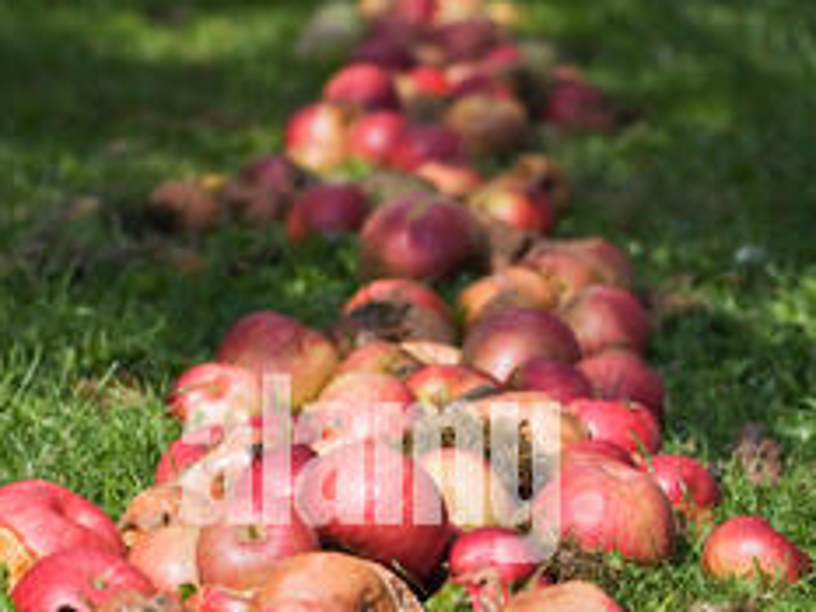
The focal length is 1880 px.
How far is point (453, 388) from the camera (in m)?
4.156
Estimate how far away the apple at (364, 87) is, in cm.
662.5
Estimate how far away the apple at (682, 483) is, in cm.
397.7
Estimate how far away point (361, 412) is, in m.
3.912
